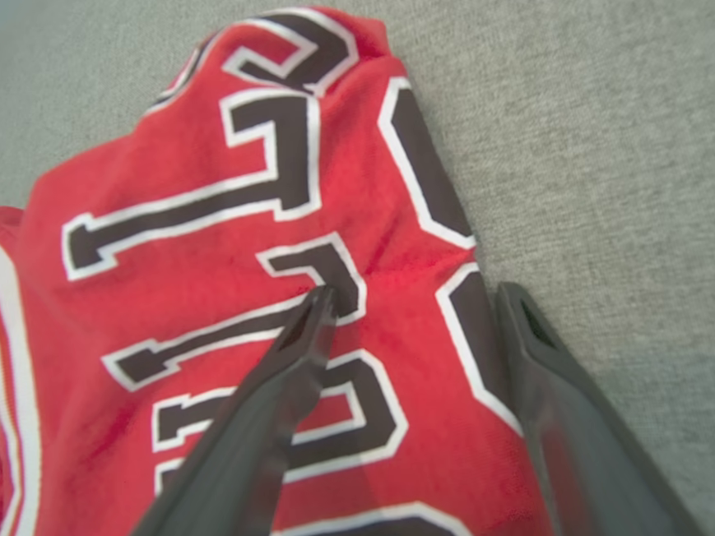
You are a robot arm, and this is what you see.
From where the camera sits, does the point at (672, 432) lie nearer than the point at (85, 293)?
Yes.
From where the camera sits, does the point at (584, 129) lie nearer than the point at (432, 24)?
Yes.
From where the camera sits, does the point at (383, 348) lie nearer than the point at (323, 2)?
Yes.
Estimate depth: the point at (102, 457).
About 10.7 cm.
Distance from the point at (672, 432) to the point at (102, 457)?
About 13.2 cm.
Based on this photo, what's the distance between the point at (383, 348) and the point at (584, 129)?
About 6.8 cm.
